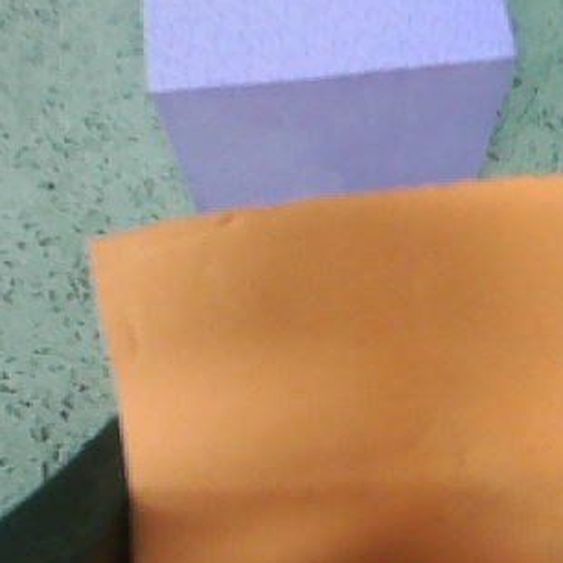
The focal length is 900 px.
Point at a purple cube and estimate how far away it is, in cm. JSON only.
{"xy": [332, 41], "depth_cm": 14.6}
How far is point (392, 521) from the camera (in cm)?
9.4
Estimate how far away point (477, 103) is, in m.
0.159
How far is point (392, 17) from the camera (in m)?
0.148
